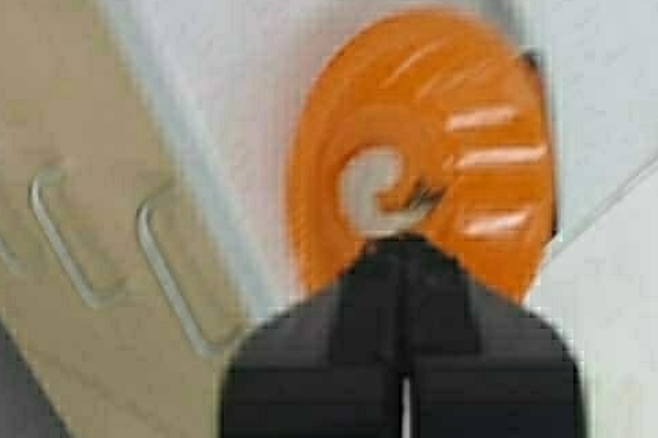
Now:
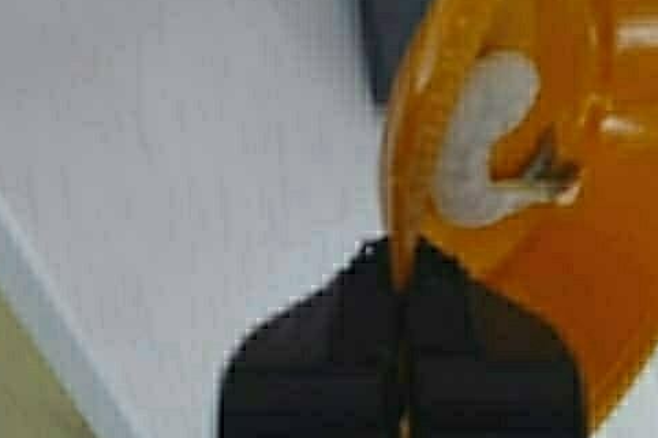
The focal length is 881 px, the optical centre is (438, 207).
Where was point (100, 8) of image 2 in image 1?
out of view
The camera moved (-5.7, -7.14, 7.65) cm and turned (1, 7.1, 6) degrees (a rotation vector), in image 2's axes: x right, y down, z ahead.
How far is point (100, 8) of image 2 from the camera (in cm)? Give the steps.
Match in image 1: out of view, so can't triangulate
Estimated depth: about 25.2 cm
